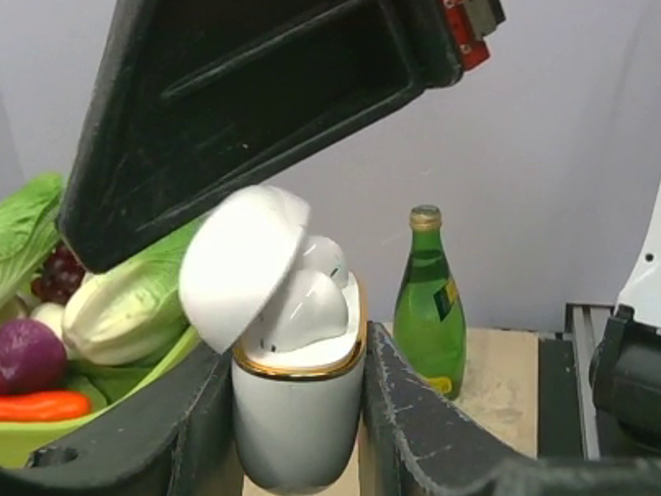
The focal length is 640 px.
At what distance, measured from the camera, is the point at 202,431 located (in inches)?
3.40

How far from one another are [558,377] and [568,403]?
1.74 inches

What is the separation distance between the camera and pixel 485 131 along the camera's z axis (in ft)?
2.27

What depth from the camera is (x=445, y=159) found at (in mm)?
714

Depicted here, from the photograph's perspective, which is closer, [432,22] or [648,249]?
[432,22]

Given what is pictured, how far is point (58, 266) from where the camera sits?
68.4cm

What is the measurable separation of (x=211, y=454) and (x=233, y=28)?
84mm

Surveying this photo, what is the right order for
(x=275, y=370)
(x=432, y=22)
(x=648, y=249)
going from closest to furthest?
(x=275, y=370) < (x=432, y=22) < (x=648, y=249)

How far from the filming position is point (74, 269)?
68.1cm

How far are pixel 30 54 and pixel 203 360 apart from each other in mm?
842

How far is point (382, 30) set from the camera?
0.13m

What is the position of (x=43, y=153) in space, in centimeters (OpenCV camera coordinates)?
(-39.5, -13.1, 87.6)

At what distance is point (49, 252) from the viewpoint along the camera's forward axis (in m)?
0.68

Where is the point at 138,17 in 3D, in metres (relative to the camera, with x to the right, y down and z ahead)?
(-0.036, -0.044, 0.120)

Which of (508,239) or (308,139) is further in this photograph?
(508,239)

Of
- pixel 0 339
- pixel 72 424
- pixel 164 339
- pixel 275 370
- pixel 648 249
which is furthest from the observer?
pixel 164 339

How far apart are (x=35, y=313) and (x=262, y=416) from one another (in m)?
0.64

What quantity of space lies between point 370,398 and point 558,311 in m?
0.70

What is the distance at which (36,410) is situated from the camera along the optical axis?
532mm

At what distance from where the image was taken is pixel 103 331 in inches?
22.44

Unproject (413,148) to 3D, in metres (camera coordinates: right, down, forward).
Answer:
(0.094, -0.113, 0.719)

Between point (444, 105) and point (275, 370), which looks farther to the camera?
point (444, 105)

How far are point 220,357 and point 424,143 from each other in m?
0.62
